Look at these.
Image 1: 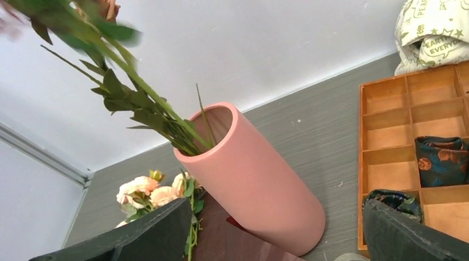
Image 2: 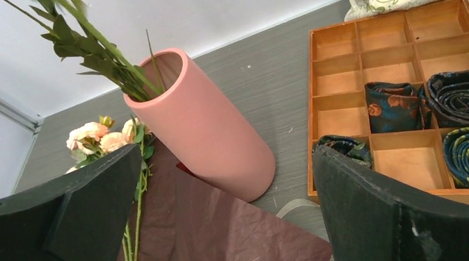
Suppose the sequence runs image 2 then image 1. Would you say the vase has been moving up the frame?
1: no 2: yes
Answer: 1
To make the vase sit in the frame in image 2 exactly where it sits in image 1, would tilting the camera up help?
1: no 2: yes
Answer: 2
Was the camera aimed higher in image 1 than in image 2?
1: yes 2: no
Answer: 1
